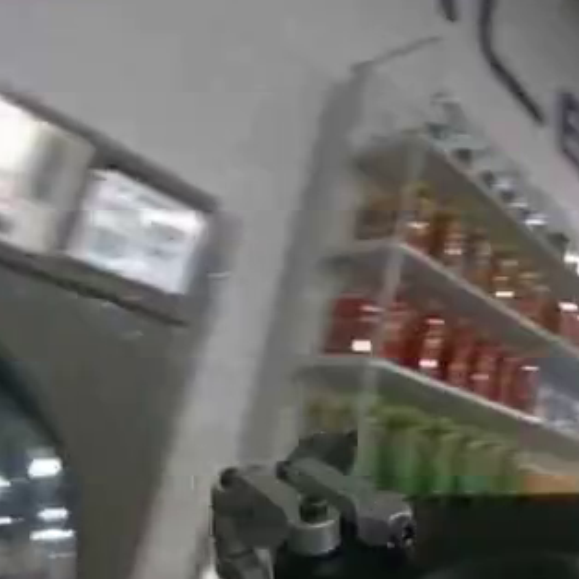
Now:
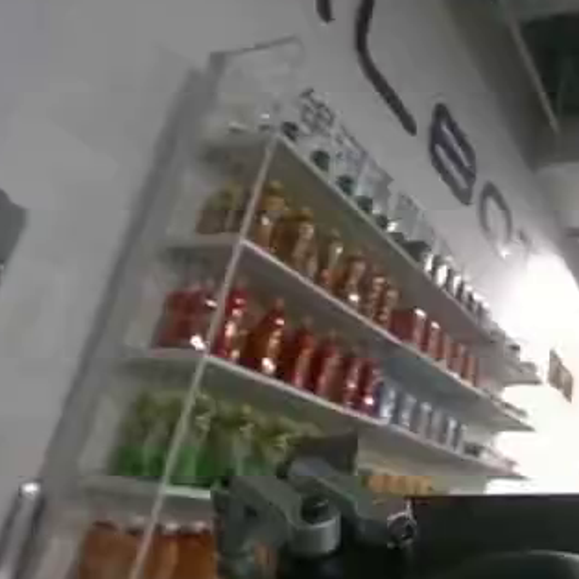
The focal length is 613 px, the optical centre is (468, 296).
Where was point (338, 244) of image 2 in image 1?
[484, 241]
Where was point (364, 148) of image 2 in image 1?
[497, 143]
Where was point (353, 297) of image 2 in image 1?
[502, 295]
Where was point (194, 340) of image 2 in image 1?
[360, 344]
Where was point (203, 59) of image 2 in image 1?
[344, 72]
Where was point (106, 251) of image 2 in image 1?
[273, 265]
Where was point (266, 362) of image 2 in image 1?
[425, 364]
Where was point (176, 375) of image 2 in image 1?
[345, 379]
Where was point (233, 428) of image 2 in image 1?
[397, 430]
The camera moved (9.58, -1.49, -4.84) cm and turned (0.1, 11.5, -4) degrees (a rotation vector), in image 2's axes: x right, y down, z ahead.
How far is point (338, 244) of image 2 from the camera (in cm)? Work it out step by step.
Same point in image 1: (484, 241)
Lens distortion: small
With the camera's turn undone = (484, 241) rotated by (-0.1, -11.5, 4) degrees = (364, 238)
Disparity in x = 364 - 338 = 26 px
Pixels from centre = 364 - 468 = -104 px
Depth = (focal length * move right - pixels from centre * move ahead) / disparity = (613 * 9.58 - (-104) * (-4.84)) / 26 = (5872.54 - 503.36) / 26 = 5369.18 / 26 = 206.5 cm
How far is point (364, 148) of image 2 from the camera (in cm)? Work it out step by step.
Same point in image 1: (497, 143)
Lens distortion: small
With the camera's turn undone = (497, 143) rotated by (-0.1, -11.5, 4) degrees = (384, 141)
Disparity in x = 384 - 364 = 20 px
Pixels from centre = 384 - 468 = -84 px
Depth = (focal length * move right - pixels from centre * move ahead) / disparity = (613 * 9.58 - (-84) * (-4.84)) / 20 = (5872.54 - 406.56) / 20 = 5465.98 / 20 = 273.3 cm
